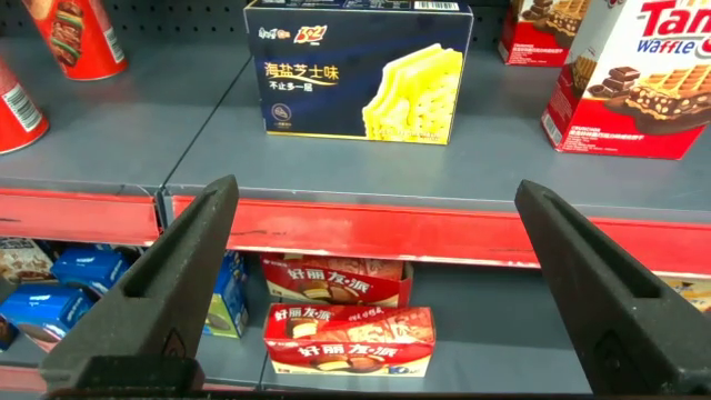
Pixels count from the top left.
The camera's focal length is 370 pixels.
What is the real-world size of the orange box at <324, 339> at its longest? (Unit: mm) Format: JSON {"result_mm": 238}
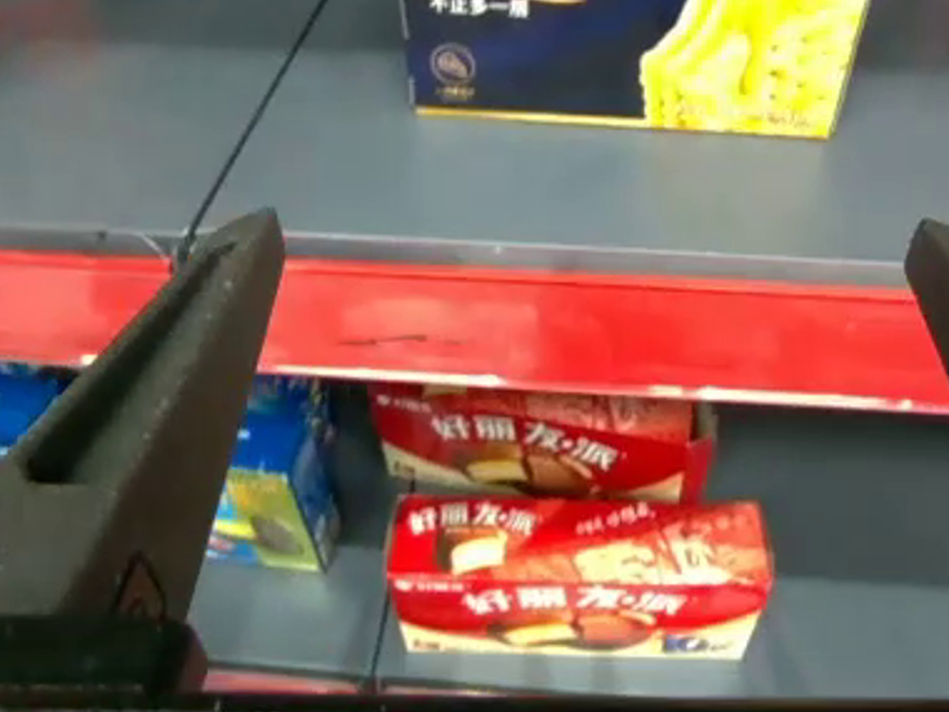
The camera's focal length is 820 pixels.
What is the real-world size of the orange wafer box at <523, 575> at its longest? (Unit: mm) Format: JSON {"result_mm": 238}
